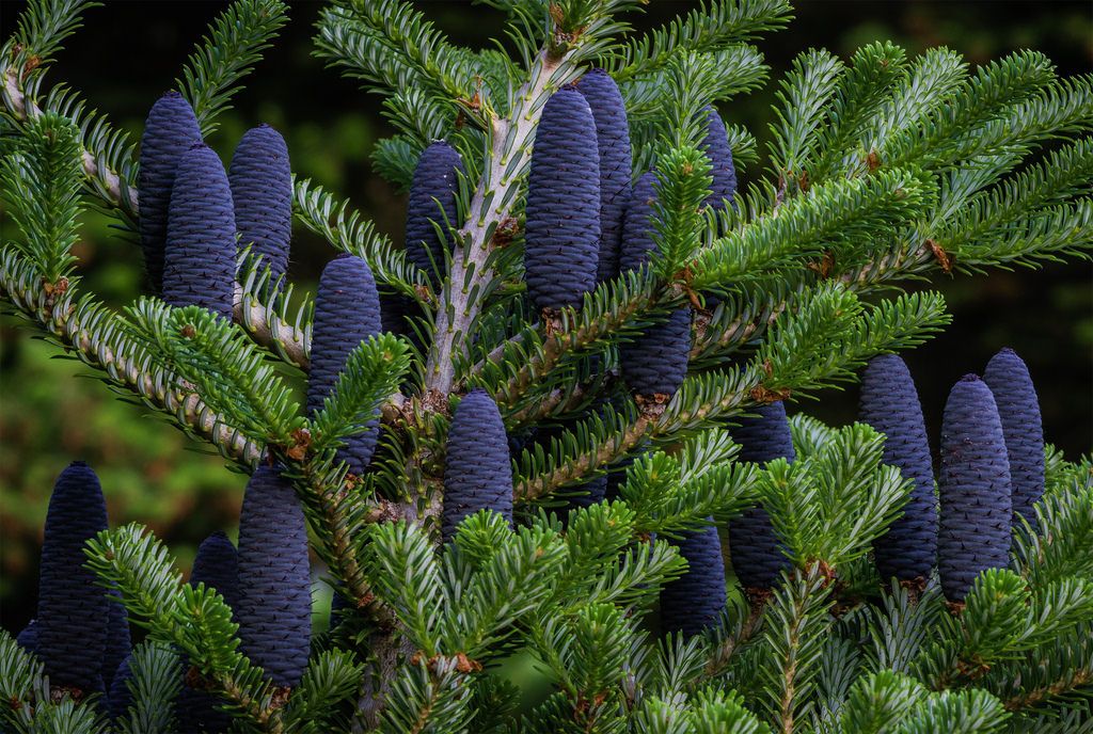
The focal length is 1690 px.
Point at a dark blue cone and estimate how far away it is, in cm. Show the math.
Position in the image: (972, 489)
Endpoints: (962, 600), (975, 375)
Size in pixels = sqrt((975 - 962)**2 + (600 - 375)**2) = 225 px
True size ~ 7.3 cm
Distance from the camera = focal length * true size / size in pixels = 1690 * 7.3 / 225 = 54.8 cm
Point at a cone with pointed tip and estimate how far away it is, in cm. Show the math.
Position in the image: (911, 461)
Endpoints: (889, 354), (917, 577)
Size in pixels = sqrt((917 - 889)**2 + (577 - 354)**2) = 225 px
True size ~ 7.5 cm
Distance from the camera = focal length * true size / size in pixels = 1690 * 7.5 / 225 = 56.3 cm
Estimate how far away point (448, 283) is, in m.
0.593
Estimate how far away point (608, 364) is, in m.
0.585
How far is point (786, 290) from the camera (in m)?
0.596
